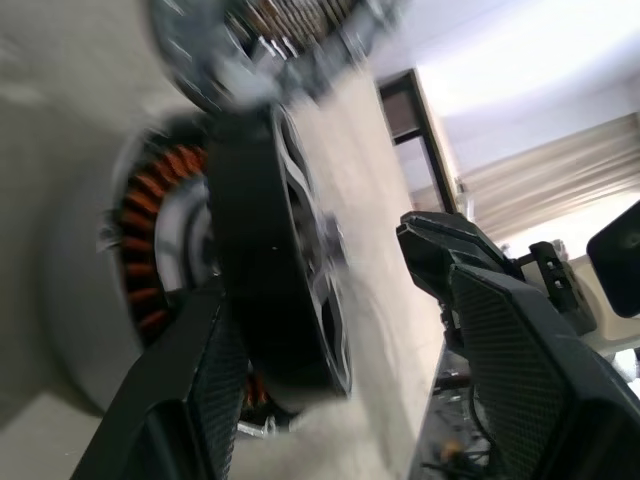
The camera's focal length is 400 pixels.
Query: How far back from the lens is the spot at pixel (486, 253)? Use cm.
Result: Depth: 16.1 cm.
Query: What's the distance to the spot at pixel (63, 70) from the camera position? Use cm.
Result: Estimated at 11.2 cm.
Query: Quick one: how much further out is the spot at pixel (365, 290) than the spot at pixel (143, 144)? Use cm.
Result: By about 21.0 cm.
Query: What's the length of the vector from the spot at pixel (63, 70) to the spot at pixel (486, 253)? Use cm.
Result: They're about 16.0 cm apart.
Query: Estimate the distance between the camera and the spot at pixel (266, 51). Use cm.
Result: It's roughly 10.0 cm from the lens.
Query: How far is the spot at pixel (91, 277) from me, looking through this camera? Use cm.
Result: About 8.0 cm.
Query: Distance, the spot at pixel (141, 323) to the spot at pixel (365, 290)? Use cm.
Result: It's about 23.8 cm.
